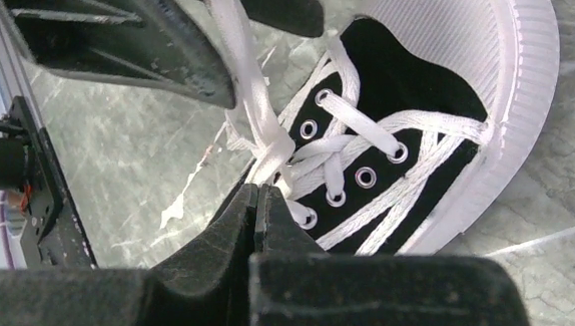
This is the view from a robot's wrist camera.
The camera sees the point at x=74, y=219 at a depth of 0.447 m.
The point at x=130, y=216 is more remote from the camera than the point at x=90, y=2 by 0.242 m.
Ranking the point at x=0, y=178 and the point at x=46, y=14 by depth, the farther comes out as the point at x=0, y=178.
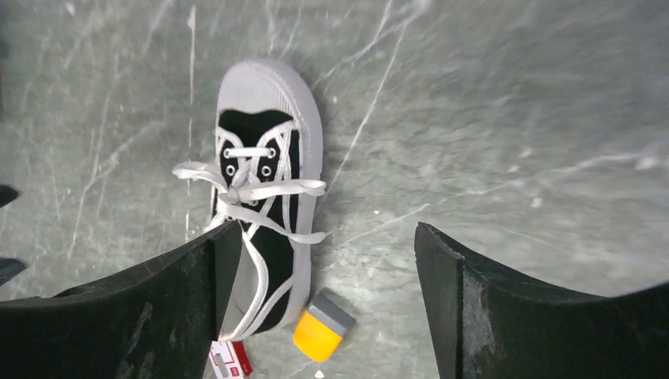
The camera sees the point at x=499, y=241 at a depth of 0.279 m.
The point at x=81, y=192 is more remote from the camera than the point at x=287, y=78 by 0.142 m.
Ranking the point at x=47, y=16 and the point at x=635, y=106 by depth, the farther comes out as the point at x=47, y=16.
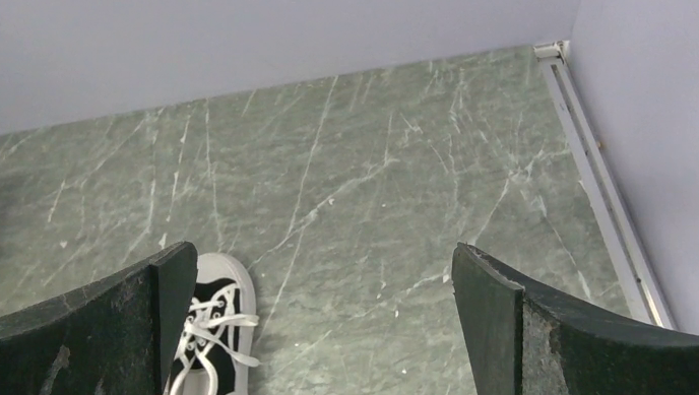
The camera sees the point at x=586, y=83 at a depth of 0.676 m.
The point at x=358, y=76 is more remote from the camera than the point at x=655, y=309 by 0.253 m.
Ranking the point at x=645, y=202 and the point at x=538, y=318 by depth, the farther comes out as the point at x=645, y=202.
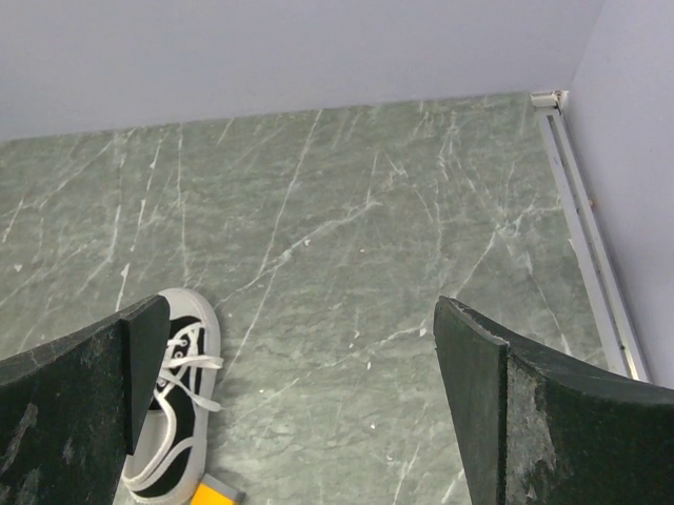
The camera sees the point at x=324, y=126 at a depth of 0.727 m.
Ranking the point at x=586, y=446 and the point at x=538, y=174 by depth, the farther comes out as the point at x=538, y=174.
